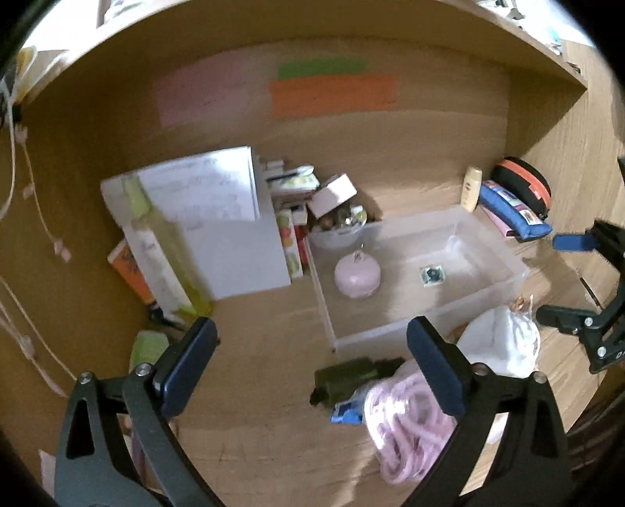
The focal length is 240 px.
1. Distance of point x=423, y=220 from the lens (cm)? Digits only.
32.7
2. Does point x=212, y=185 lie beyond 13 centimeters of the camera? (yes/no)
Yes.
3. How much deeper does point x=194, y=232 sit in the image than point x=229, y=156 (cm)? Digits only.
8.8
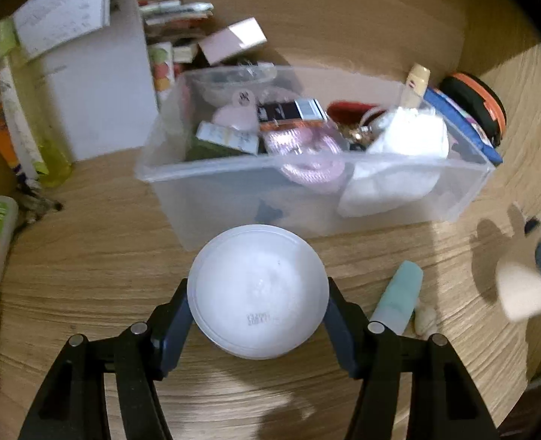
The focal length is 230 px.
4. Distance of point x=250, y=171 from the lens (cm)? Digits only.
9.8
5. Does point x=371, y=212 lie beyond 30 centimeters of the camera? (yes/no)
No.
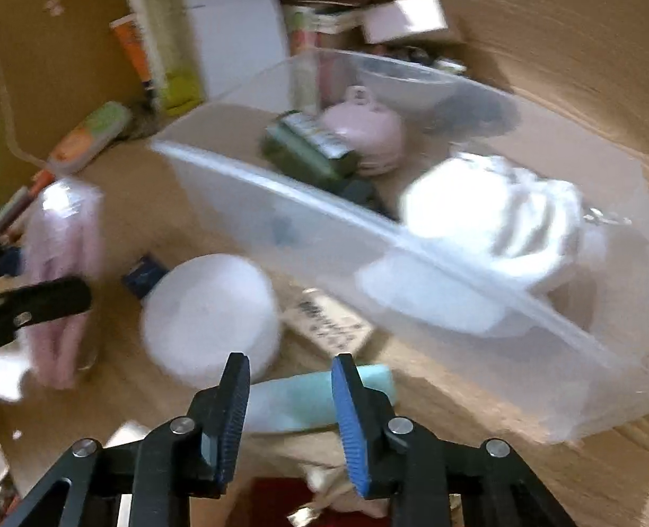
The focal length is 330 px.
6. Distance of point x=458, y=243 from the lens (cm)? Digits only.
9.3
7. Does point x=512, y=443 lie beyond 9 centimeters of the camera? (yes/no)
Yes.
